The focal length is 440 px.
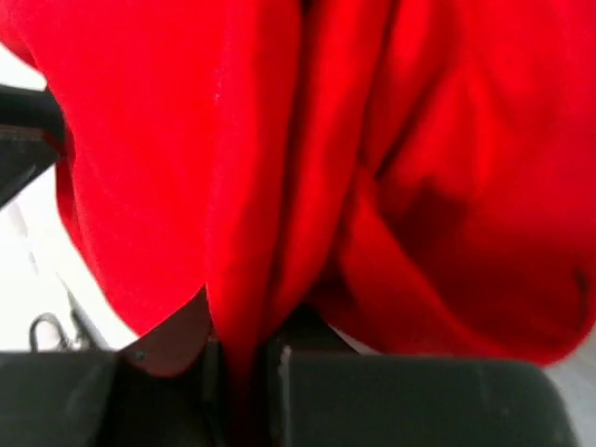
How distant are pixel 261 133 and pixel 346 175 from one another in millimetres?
20

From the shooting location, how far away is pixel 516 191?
0.08 m

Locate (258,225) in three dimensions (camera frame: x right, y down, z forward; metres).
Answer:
(-0.008, 0.000, 0.091)

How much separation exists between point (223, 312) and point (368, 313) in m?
0.04

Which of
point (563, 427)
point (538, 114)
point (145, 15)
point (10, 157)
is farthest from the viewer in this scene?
point (10, 157)

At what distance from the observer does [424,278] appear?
3.87 inches

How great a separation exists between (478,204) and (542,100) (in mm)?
22

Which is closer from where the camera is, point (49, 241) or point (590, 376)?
point (590, 376)

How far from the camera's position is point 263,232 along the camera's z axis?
9.2cm

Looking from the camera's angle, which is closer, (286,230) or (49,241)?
(286,230)

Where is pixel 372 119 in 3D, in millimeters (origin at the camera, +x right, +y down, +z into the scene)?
(16, -22, 93)

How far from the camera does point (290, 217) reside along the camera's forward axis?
9.4cm

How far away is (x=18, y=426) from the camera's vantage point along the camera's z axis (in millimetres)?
30

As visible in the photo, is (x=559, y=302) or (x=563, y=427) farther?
(x=559, y=302)

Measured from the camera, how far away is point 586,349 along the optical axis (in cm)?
8.3

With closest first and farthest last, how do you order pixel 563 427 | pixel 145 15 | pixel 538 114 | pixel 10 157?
pixel 563 427 → pixel 538 114 → pixel 145 15 → pixel 10 157

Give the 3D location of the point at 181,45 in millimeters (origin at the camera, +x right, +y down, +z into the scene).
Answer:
(-33, -50, 121)

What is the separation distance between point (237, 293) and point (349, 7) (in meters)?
0.06

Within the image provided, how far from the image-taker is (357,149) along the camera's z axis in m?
0.10

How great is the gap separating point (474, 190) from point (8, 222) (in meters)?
0.82

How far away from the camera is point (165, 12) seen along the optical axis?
120 mm

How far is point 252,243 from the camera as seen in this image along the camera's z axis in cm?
9.1

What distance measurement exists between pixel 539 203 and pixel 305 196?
4.4 cm
